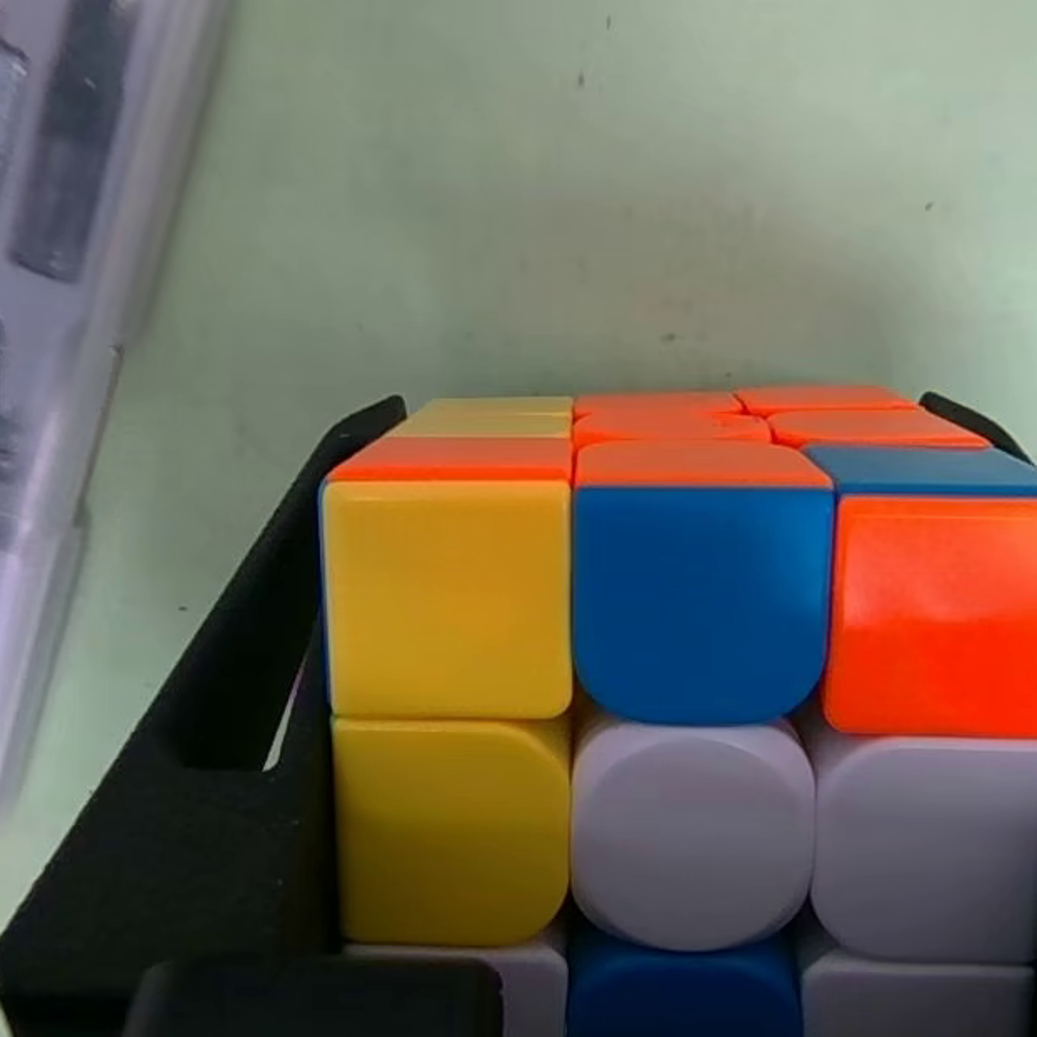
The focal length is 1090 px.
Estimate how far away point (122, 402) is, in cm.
14.8
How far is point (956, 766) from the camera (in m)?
0.085
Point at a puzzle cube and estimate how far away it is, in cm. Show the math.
Location: (704, 514)
Edges: (574, 582), (829, 582)
Size in the image = 829 - 574 = 255 px
Real size ≈ 1.9 cm
Distance = focal length · real size / size in the image = 1090 · 1.9 / 255 = 8.1 cm
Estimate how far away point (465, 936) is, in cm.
8.9
